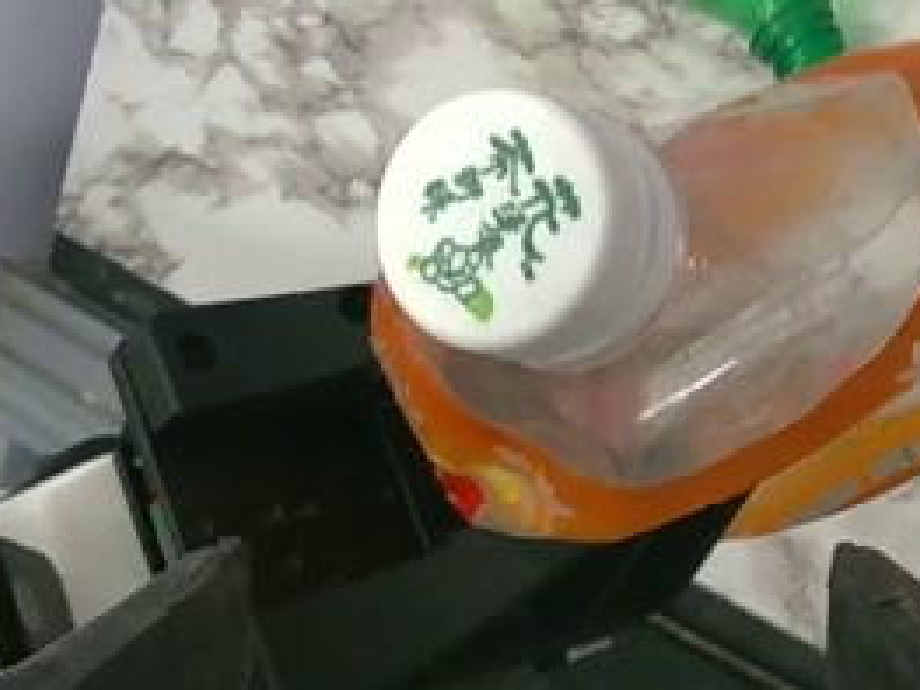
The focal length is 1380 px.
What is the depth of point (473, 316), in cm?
14.9
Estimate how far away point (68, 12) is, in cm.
77.7
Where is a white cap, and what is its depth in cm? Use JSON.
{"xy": [526, 208], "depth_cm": 14.6}
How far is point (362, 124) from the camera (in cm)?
63.7
